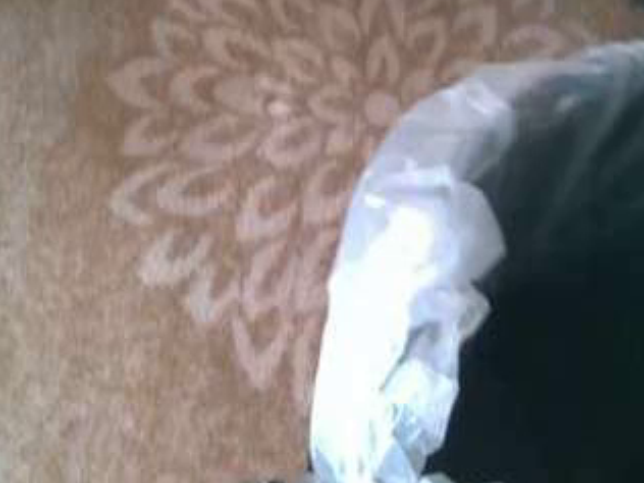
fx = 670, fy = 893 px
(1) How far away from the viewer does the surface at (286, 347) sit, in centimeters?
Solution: 48.2
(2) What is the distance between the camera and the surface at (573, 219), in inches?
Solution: 8.7
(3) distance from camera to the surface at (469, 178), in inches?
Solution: 7.2
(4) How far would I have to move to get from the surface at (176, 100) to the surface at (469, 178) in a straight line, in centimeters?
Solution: 43.2
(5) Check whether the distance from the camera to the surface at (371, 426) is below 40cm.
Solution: yep
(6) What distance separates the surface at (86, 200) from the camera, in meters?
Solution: 0.521
